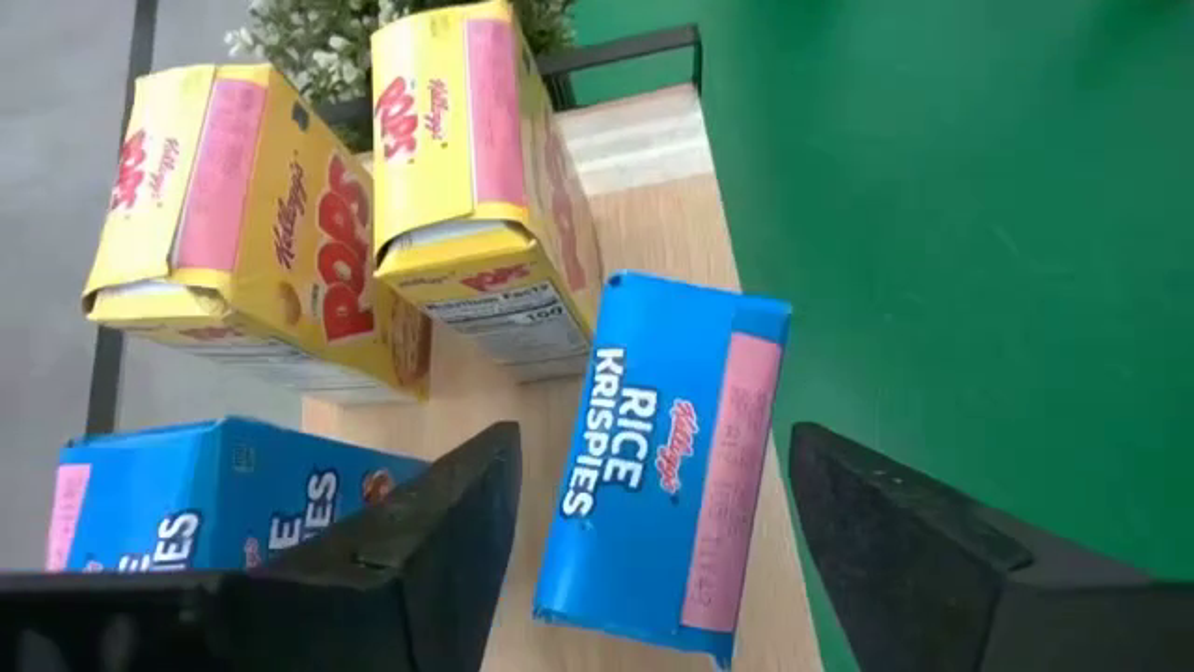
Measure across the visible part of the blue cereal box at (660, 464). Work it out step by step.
Physical size ~ 3.7 cm
Opposite edges: (571, 444), (758, 486)
Size in the image = sqrt((758 - 571)**2 + (486 - 444)**2) = 192 px
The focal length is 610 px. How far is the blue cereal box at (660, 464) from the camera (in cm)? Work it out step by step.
Depth = focal length * physical size / size in the image = 610 * 3.7 / 192 = 11.8 cm
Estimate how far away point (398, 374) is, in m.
0.232
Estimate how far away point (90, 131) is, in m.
1.628
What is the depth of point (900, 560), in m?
0.072
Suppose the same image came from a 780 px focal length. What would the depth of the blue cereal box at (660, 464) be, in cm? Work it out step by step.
Depth = focal length * physical size / size in the image = 780 * 3.7 / 192 = 15.0 cm
